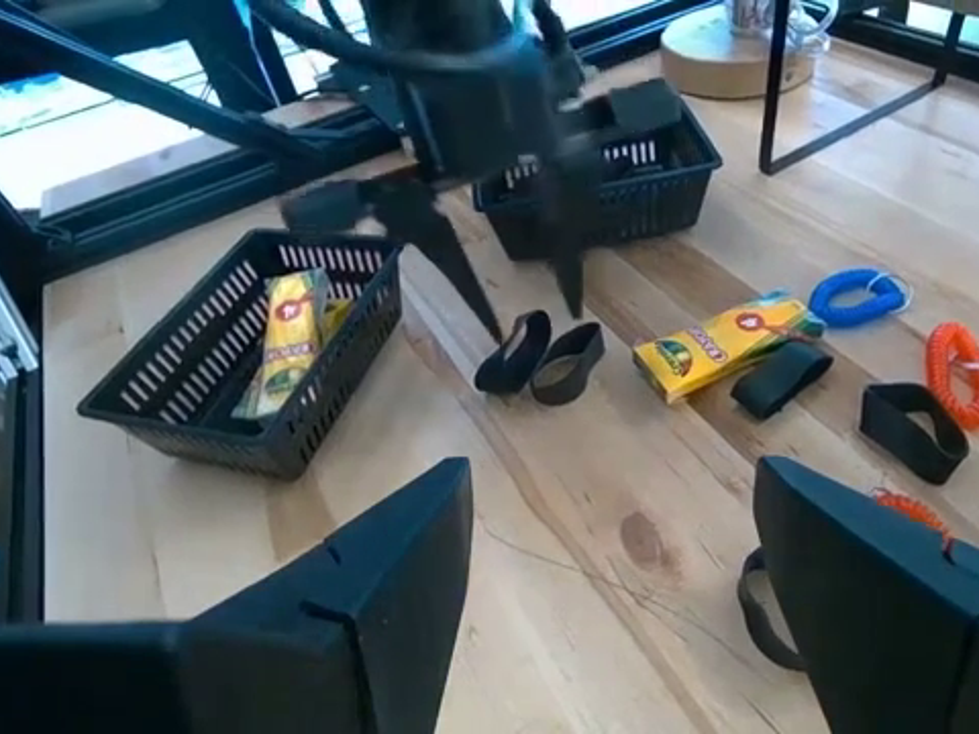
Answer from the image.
Suppose a robot labels objects in order along a horizontal pass, and the yellow packet seen at <684, 359> gets an earlier label than the orange coil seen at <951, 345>. Did it start at the left or right?
Answer: left
Would you be wrong to say the small black basket seen at <653, 196> is in neither the centre nor the right of the picture?
Answer: yes
Do you agree or disagree: the gripper isn't to the left of the orange coil in the wrist camera image.
Answer: disagree
